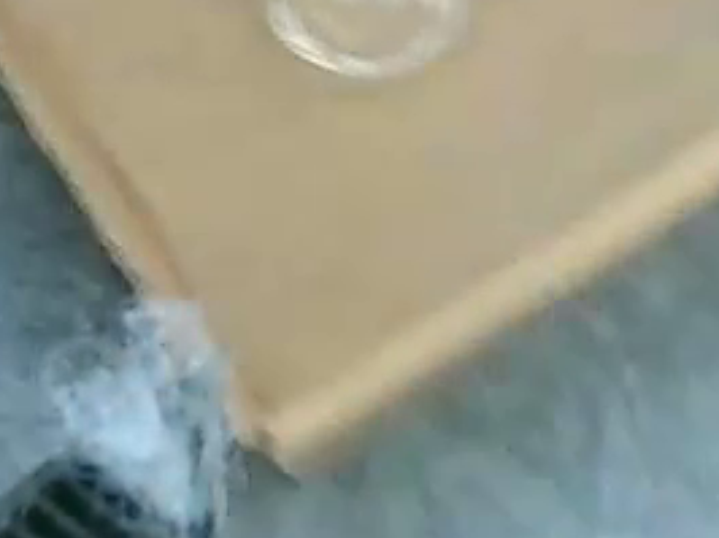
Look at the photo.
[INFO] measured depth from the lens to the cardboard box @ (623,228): 0.163 metres.
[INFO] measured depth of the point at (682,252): 0.203 metres.
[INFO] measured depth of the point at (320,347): 0.203 metres.
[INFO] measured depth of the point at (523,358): 0.201 metres.
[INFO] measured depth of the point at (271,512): 0.200 metres.
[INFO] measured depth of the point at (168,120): 0.217 metres.
